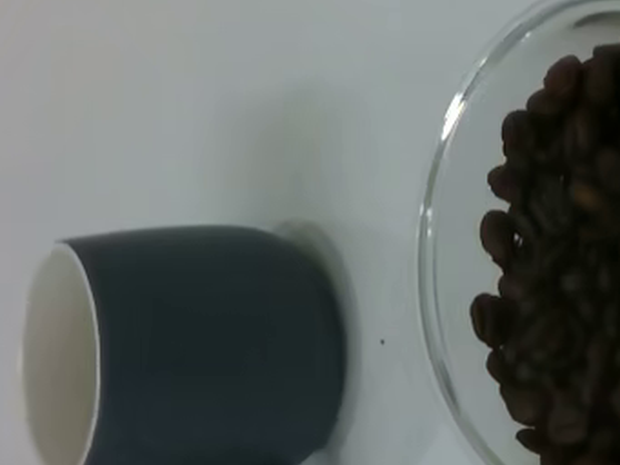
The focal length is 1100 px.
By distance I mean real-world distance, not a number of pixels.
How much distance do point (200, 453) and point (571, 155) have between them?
0.193m

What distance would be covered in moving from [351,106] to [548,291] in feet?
0.608

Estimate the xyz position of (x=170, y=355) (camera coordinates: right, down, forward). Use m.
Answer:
(-0.042, 0.037, 0.334)

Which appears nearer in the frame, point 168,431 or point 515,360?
point 515,360

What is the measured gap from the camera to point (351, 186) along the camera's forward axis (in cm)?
37.0

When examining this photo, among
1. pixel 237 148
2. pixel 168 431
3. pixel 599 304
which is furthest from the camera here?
pixel 237 148

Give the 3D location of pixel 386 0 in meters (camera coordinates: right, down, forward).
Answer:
(0.024, -0.074, 0.356)

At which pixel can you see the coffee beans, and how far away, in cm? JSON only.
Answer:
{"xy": [619, 264], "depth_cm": 18.4}

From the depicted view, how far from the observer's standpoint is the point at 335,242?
378mm

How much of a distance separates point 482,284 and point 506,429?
0.028 metres

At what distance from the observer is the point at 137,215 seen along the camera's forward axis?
0.525 metres

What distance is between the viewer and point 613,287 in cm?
18.5

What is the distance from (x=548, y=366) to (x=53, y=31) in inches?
19.22

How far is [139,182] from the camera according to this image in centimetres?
52.3

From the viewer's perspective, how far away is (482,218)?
0.683 feet

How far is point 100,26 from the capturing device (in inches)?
22.36

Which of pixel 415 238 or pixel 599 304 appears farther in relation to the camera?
pixel 415 238

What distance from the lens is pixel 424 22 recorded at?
0.337 metres
